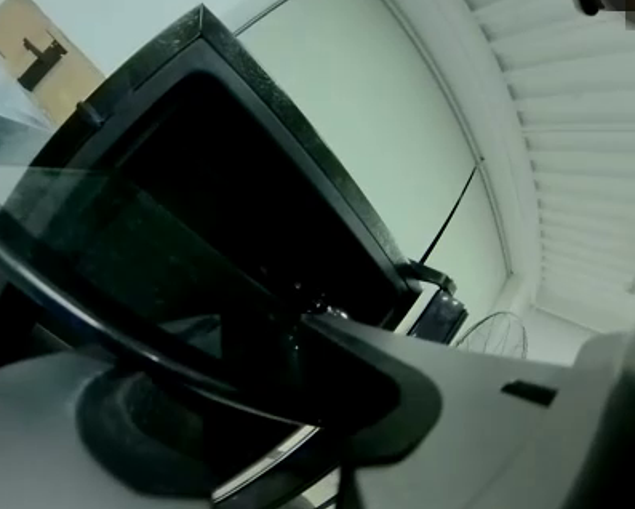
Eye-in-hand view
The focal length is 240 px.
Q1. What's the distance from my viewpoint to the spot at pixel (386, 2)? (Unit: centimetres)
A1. 101.8 centimetres

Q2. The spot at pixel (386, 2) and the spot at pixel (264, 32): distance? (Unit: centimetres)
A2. 91.9 centimetres

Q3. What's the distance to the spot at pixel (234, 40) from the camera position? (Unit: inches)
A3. 4.6 inches

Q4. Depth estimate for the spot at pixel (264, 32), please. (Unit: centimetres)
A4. 77.3 centimetres

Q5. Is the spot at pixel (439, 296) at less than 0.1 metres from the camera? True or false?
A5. False

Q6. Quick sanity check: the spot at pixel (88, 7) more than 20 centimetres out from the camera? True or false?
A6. True

